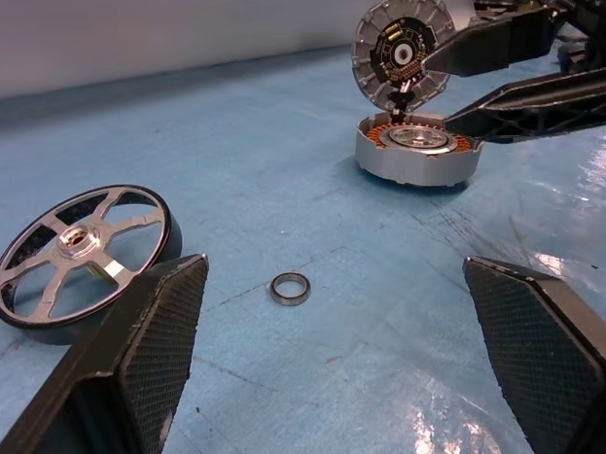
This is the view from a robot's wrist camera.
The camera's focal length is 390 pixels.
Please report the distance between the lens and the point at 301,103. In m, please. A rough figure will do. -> 0.45
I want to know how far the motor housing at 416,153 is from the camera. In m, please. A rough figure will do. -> 0.26
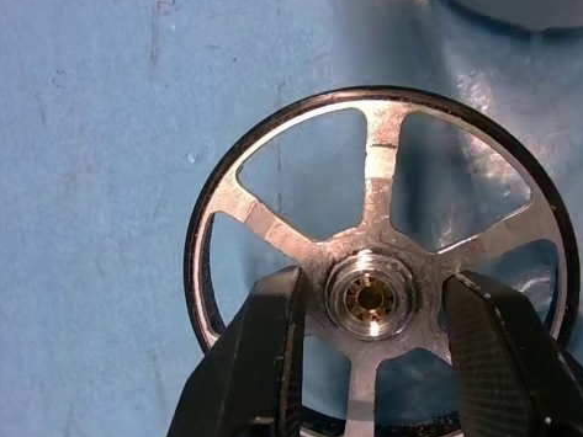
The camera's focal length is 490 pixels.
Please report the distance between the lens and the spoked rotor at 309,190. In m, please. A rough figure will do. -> 0.13
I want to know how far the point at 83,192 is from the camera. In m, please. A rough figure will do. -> 0.18
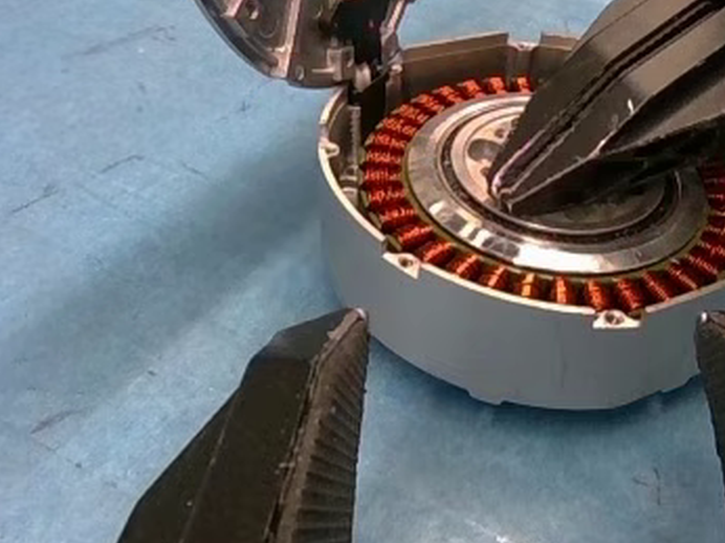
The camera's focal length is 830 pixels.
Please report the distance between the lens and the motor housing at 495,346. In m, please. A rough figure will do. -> 0.14
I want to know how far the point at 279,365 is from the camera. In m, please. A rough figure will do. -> 0.08
